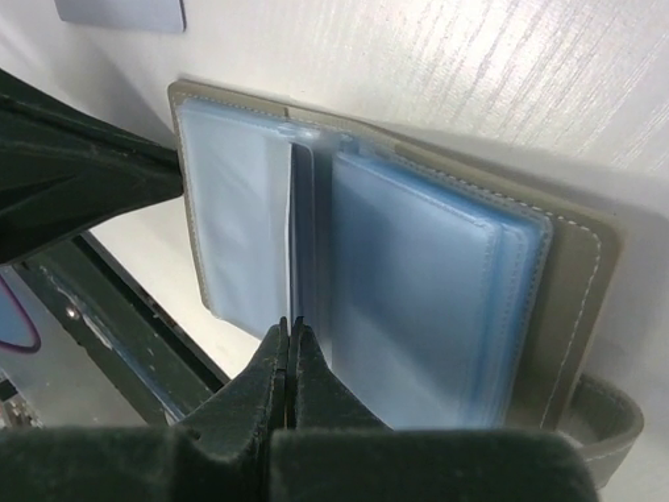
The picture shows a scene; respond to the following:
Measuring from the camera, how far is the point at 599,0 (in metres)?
0.099

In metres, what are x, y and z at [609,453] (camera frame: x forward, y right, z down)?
(0.116, 0.062, 0.046)

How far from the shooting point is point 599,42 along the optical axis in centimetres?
10.2

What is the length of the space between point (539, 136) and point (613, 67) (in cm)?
1.9

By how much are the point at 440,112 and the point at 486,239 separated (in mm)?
35

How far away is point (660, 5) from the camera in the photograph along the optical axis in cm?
9.4

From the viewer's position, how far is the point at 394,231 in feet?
0.447

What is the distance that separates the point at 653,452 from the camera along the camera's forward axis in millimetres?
132

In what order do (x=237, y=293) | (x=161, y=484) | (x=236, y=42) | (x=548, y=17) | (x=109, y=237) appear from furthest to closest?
1. (x=109, y=237)
2. (x=237, y=293)
3. (x=236, y=42)
4. (x=548, y=17)
5. (x=161, y=484)

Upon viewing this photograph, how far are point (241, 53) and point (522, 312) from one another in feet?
0.372

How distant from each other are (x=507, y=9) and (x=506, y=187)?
38 mm

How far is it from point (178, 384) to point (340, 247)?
214 millimetres

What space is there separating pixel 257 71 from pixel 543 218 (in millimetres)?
97

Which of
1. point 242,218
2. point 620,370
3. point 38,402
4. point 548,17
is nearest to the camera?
point 548,17

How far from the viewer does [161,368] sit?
33.1 centimetres

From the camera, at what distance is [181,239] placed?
23.9cm

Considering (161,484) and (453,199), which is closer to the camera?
(161,484)

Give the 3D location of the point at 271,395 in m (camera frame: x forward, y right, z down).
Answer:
(0.092, -0.011, 0.026)

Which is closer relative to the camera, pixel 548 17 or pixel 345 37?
pixel 548 17

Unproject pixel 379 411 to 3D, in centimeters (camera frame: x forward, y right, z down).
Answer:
(17.2, 1.5, 5.4)

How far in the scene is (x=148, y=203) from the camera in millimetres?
206

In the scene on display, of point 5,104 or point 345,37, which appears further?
point 5,104

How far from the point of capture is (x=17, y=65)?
0.268 meters
